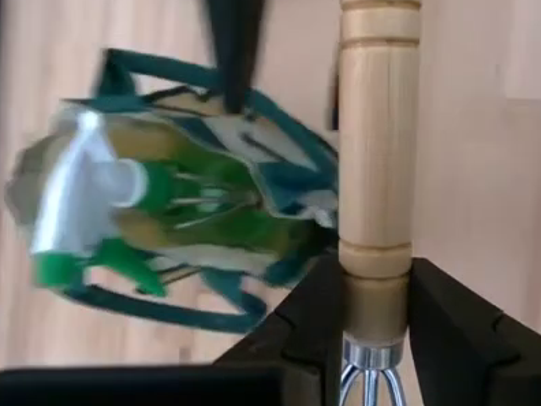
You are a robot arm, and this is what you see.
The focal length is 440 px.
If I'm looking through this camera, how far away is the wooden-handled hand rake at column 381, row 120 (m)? 0.089
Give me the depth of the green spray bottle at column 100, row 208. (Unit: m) 0.231
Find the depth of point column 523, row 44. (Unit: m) 0.287
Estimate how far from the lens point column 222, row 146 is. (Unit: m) 0.231
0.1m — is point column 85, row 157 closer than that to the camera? no
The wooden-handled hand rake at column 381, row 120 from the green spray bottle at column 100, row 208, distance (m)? 0.178
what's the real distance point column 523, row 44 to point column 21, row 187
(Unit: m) 0.332
